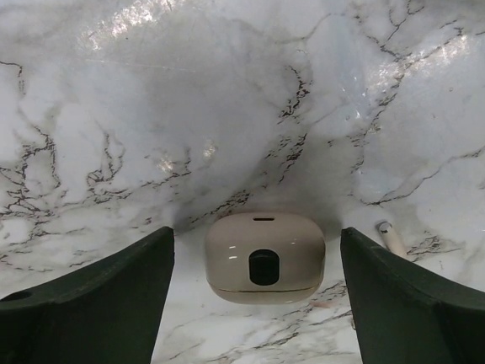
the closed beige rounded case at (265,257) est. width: 5.1 cm.
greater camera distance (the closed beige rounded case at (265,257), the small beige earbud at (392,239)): The small beige earbud.
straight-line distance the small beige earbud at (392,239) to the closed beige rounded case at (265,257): 6.4 cm.
